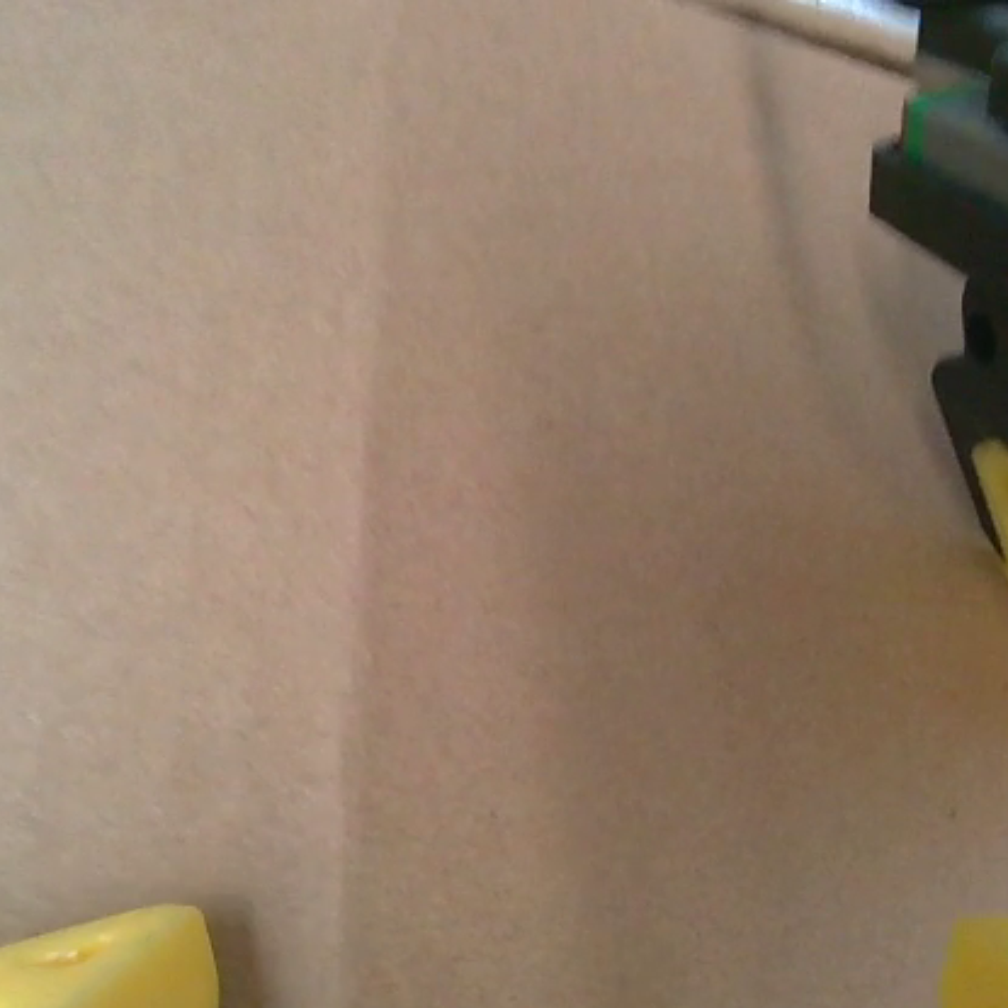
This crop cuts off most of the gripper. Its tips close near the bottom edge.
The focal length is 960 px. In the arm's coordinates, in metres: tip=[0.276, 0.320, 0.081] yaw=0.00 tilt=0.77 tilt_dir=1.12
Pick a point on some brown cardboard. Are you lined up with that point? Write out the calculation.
Brown cardboard: pixel (423, 557)
Going straight down, the gripper lands at: (515, 939)
Gap right in the picture: about -0.012 m
Gap up in the picture: about 0.045 m
Picture right, in the arm's axes = (cos(yaw), sin(yaw)) = (cos(0.00), sin(0.00)) = (1.000, 0.000)
Picture up, in the arm's axes = (-sin(yaw), cos(yaw)) = (0.000, 1.000)
Move = gap right * picture right + gap up * picture up = -0.012 * (1.000, 0.000) + 0.045 * (0.000, 1.000) = (-0.012, 0.045) m
Goal = tip + move = (0.276, 0.320) + (-0.012, 0.045) = (0.264, 0.365) m
Distance to move = sqrt((-0.012)^2 + 0.045^2) = 0.047 m
Lined up (within 0.02 m)? 0.047 >= 0.02, so no
